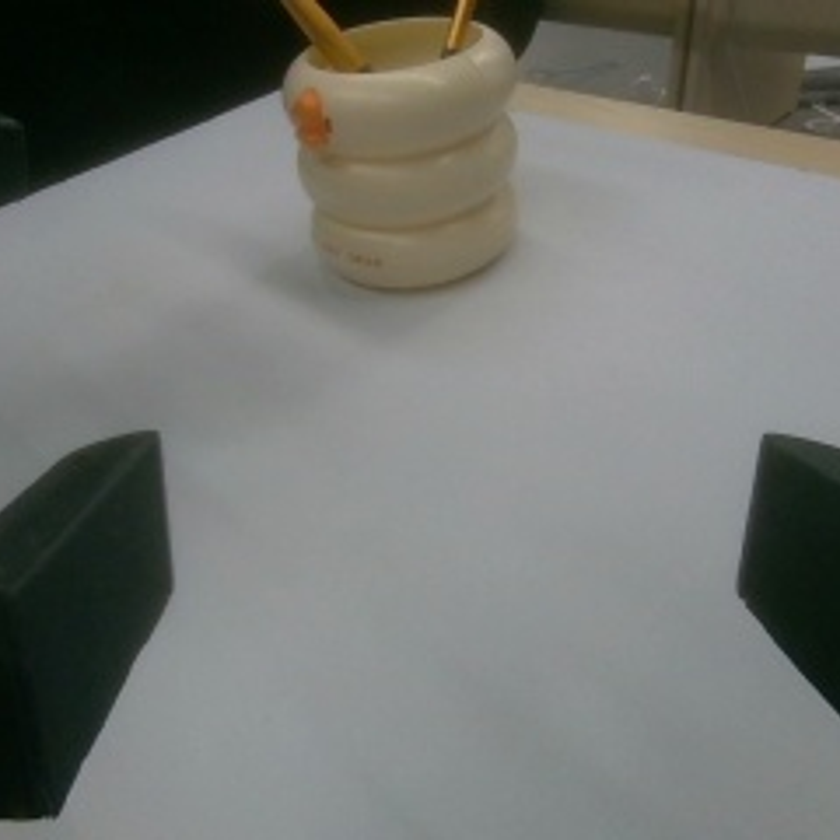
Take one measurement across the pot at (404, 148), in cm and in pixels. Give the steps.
Real span ≈ 9.3 cm
Edge pixels: (299, 145), (512, 145)
Apparent span = 512 - 299 = 213 px
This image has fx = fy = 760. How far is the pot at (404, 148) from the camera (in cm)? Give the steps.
Depth = focal length * real span / apparent span = 760 * 9.3 / 213 = 33.2 cm
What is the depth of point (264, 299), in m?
0.37
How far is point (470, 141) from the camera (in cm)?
32.1
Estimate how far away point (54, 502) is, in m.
0.08
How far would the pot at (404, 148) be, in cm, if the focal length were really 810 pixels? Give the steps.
Depth = focal length * real span / apparent span = 810 * 9.3 / 213 = 35.4 cm
